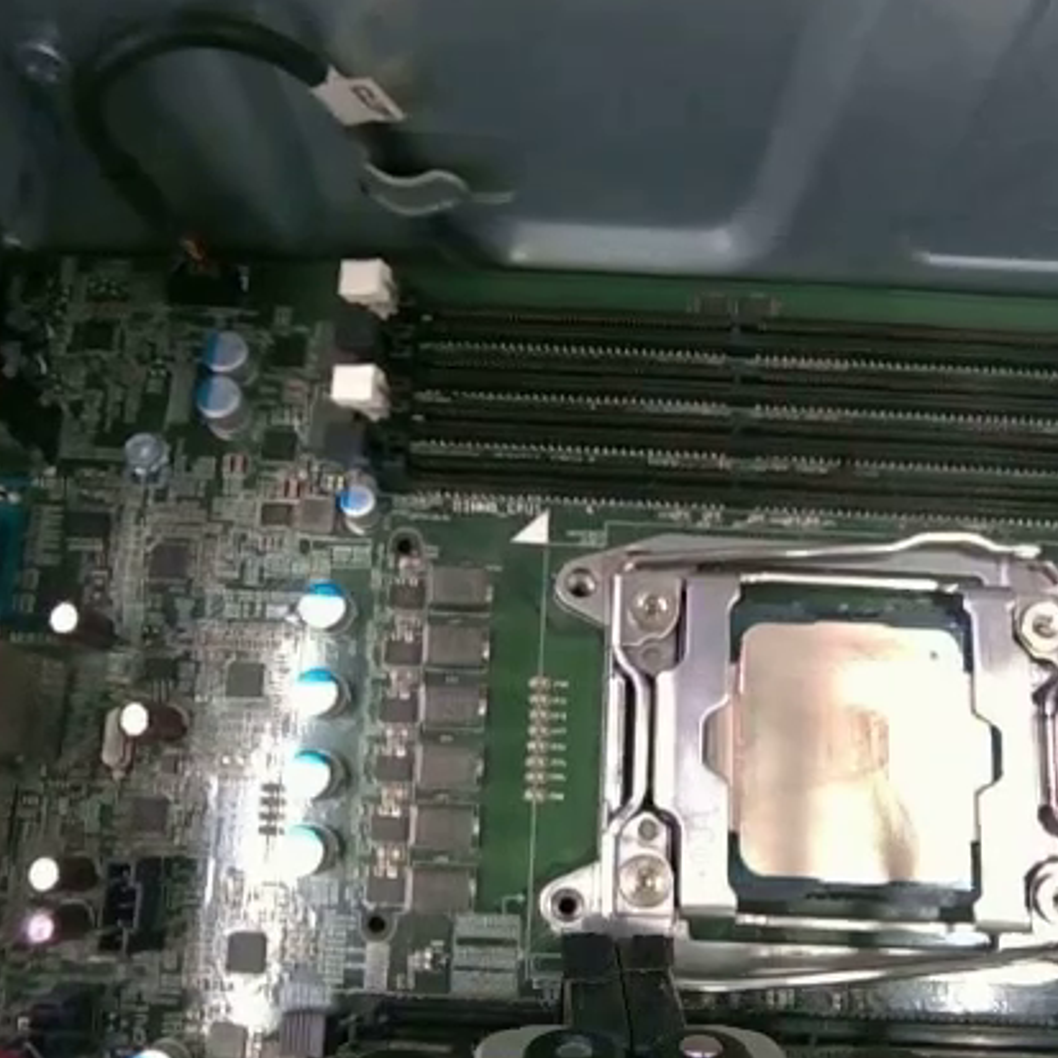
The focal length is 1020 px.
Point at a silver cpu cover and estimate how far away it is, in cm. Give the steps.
Position in the image: (844, 764)
Edges: (839, 547), (843, 980)
Apparent size = √((843 - 839)² + (980 - 547)²) = 433 px
True size ≈ 7.4 cm
Distance = focal length · true size / apparent size = 1020 · 7.4 / 433 = 17.4 cm
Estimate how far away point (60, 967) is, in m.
0.167
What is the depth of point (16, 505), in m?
0.184
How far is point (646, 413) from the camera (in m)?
0.190
